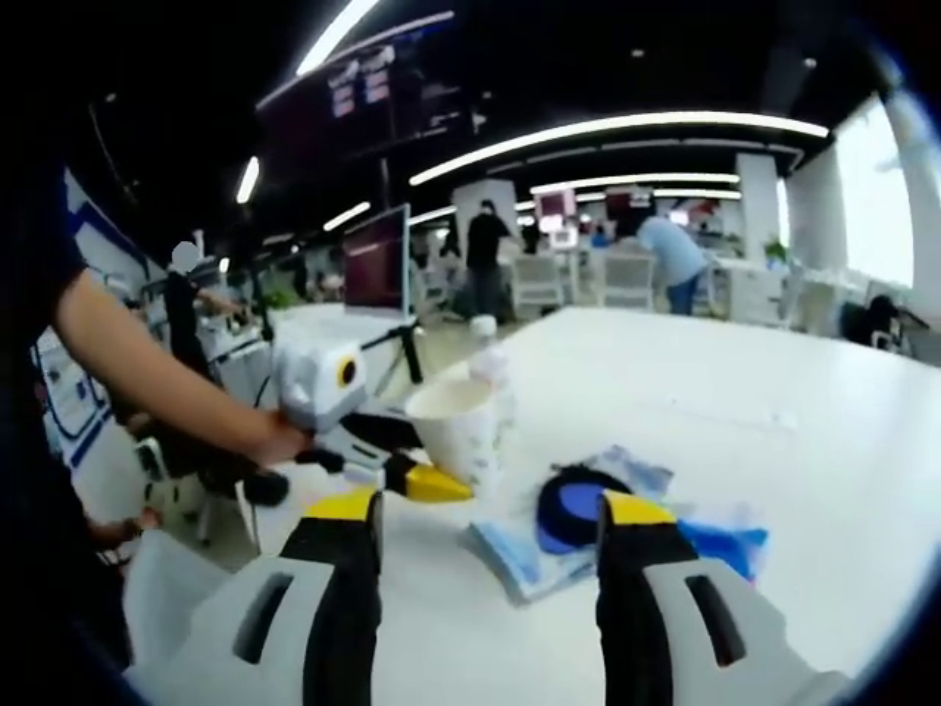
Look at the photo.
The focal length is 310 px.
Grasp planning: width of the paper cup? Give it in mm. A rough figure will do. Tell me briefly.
It measures about 58 mm.
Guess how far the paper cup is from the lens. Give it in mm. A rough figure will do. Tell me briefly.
The depth is 208 mm.
